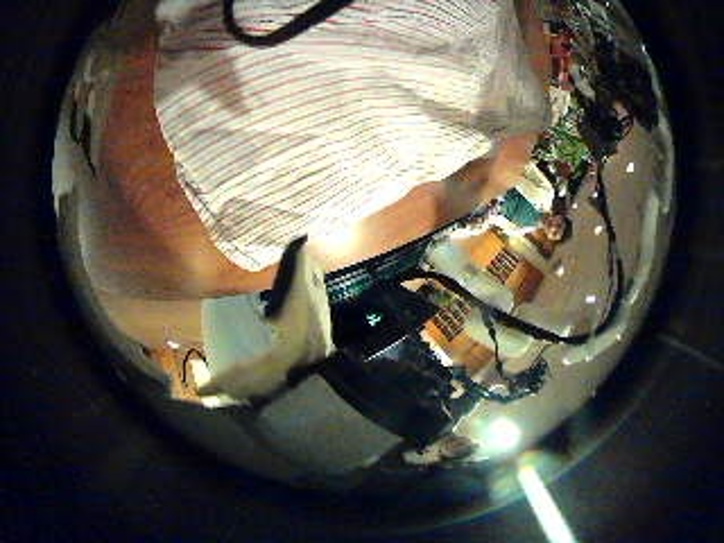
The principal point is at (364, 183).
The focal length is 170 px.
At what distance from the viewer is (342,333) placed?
15.34 inches

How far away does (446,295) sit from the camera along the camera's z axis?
3863 millimetres

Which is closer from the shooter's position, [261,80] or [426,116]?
[261,80]

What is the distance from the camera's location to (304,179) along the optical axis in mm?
98

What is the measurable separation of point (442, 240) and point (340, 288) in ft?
1.110

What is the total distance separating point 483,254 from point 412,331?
231.54 inches

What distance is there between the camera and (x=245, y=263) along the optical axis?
8.8 cm

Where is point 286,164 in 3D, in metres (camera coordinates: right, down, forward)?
(-0.044, -0.011, 0.090)

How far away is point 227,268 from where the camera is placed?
0.125 m

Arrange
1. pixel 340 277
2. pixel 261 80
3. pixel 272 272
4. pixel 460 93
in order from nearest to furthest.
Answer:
pixel 261 80
pixel 460 93
pixel 272 272
pixel 340 277

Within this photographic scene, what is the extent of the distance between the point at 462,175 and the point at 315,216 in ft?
0.824

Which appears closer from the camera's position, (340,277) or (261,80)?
(261,80)

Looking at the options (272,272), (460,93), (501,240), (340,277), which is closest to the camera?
(460,93)

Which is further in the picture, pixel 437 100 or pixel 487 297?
pixel 487 297

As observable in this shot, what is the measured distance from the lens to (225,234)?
76mm

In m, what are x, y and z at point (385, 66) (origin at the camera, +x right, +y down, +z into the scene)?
(0.013, -0.071, 0.092)

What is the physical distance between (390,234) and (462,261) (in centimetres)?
36.8

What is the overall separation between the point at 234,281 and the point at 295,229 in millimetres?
127

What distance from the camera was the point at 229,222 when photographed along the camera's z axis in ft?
0.255

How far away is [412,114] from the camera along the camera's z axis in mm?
115

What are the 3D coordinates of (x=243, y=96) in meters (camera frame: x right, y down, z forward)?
(-0.056, -0.040, 0.063)

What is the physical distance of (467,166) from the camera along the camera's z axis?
0.256 m

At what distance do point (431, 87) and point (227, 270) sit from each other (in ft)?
0.804
